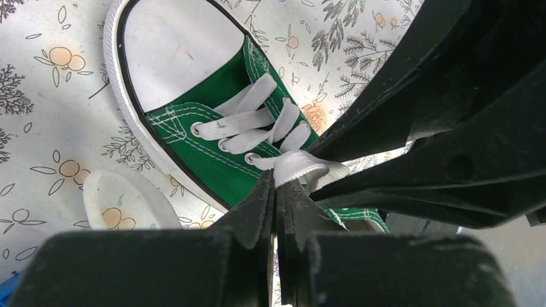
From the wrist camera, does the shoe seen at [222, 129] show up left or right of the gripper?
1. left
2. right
1. left

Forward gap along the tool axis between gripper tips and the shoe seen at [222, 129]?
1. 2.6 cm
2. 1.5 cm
1. 2.6 cm

